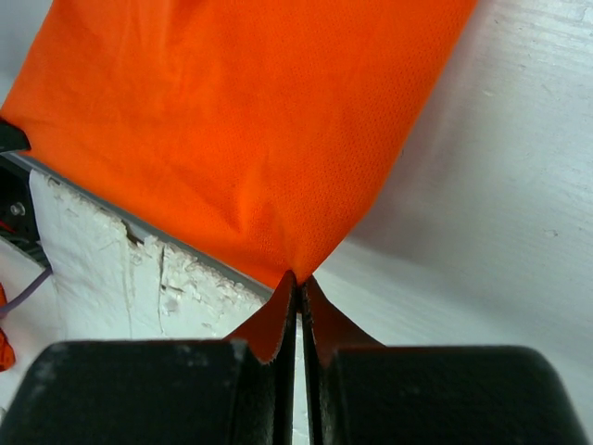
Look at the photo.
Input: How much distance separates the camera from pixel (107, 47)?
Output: ~19.8 cm.
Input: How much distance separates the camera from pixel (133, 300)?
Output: ~30.4 cm.
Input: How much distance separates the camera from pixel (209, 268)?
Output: ~25.2 cm.
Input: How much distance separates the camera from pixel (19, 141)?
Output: ~21.6 cm.
